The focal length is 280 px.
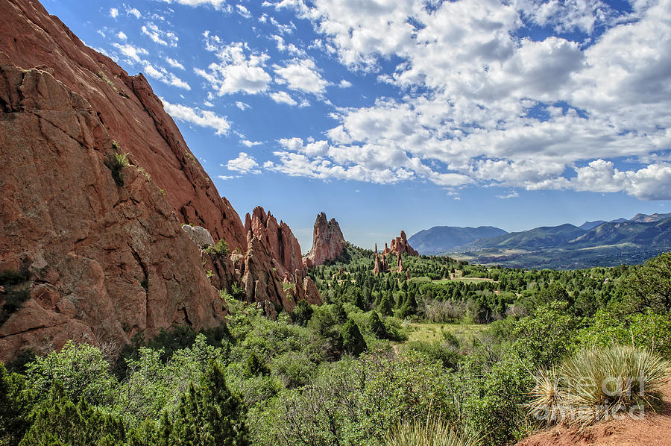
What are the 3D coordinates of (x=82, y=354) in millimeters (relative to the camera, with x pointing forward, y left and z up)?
(13141, 11808, -6139)

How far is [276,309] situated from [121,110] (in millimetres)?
34233

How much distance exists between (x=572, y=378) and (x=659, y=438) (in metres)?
2.05

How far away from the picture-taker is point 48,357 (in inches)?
504

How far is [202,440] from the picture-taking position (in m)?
10.6

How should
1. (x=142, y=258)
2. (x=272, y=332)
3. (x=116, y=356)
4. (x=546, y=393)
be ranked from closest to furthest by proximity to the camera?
(x=546, y=393) < (x=116, y=356) < (x=142, y=258) < (x=272, y=332)

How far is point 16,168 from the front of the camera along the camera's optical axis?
16.1 meters

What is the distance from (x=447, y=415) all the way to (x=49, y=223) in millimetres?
23757

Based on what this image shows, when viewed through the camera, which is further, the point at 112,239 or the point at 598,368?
the point at 112,239

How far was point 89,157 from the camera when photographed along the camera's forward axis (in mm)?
19797

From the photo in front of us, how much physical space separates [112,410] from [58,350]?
19.0ft

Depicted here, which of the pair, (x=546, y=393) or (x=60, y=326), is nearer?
(x=546, y=393)

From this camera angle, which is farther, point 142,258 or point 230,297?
point 230,297

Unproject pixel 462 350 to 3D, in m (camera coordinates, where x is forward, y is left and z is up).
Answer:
(39.22, -17.70, -17.80)

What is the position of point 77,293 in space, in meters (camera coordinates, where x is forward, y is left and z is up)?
(17.12, 15.71, -4.28)

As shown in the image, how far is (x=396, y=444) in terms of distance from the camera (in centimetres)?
798

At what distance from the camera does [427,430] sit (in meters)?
8.44

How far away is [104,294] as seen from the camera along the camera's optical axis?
733 inches

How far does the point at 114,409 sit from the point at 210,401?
4538 millimetres

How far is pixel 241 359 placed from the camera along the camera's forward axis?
25734 millimetres

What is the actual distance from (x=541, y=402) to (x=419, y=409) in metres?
4.18

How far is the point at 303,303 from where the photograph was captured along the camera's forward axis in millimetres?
48938

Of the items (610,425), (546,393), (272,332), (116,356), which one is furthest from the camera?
(272,332)
